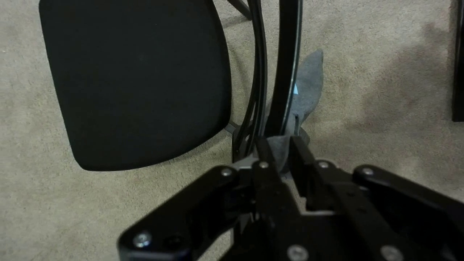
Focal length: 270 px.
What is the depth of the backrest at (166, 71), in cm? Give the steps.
Physical size ≈ 42.7 cm
Opposite edges: (55, 88), (229, 62)
Size in the image = √((229 − 55)² + (88 − 62)²) = 176 px
Distance = focal length × physical size ÷ size in the image = 270 × 42.7 ÷ 176 = 65.5 cm
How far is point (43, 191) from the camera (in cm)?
129.6
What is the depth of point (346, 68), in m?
0.967
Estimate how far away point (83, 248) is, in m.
1.316
